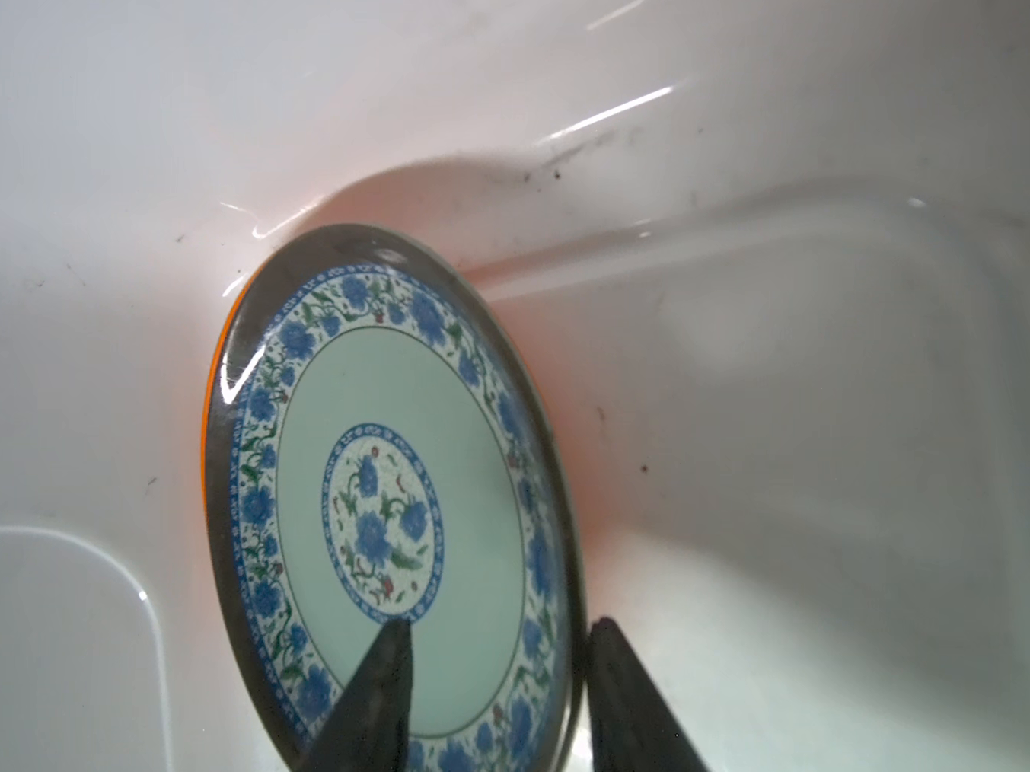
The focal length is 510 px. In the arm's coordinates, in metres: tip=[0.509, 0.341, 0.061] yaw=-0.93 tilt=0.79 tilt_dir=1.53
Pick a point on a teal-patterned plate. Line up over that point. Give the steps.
Teal-patterned plate: pixel (395, 486)
Spot straight below the gripper: (534, 613)
Gap right in the picture ≈ -0.044 m
Gap up in the picture ≈ 0.018 m
Picture right, in the arm's axes = (cos(yaw), sin(yaw)) = (cos(-0.93), sin(-0.93)) = (0.598, -0.802)
Picture up, in the arm's axes = (-sin(yaw), cos(yaw)) = (0.802, 0.598)
Move = gap right × picture right + gap up × picture up = -0.044 × (0.598, -0.802) + 0.018 × (0.802, 0.598) = (-0.012, 0.046) m
Target = tip + move = (0.509, 0.341) + (-0.012, 0.046) = (0.497, 0.387) m
Distance to move = √((-0.012)² + 0.046²) = 0.048 m
Lined up to begin with (within 0.02 m)? 0.048 ≥ 0.02, so no
